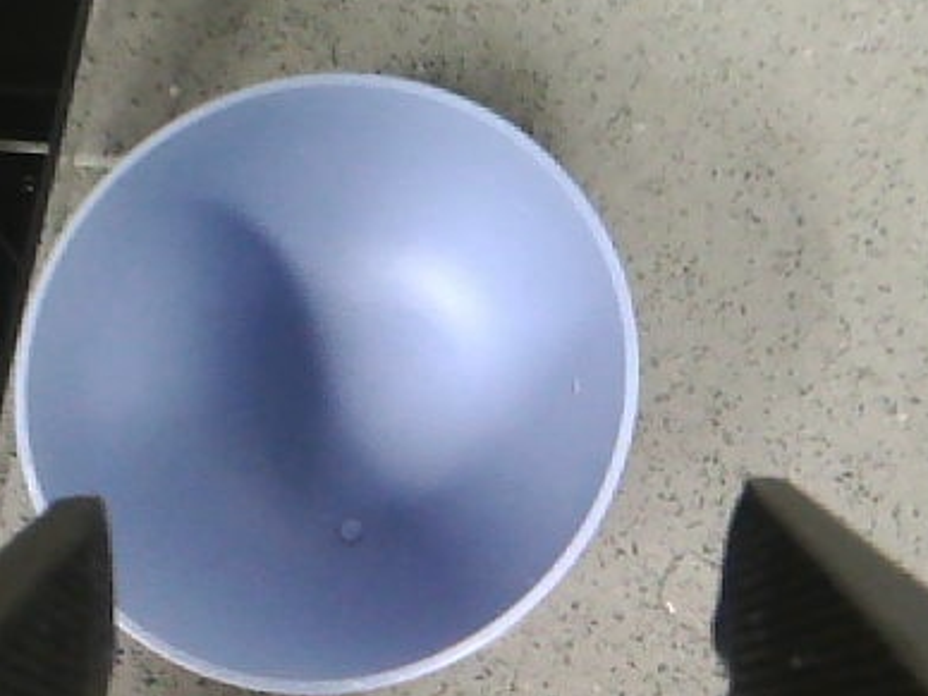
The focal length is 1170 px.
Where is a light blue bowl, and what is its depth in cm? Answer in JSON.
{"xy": [331, 333], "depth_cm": 34.4}
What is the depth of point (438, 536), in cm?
31.1
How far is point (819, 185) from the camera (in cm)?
35.5
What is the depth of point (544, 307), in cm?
31.8
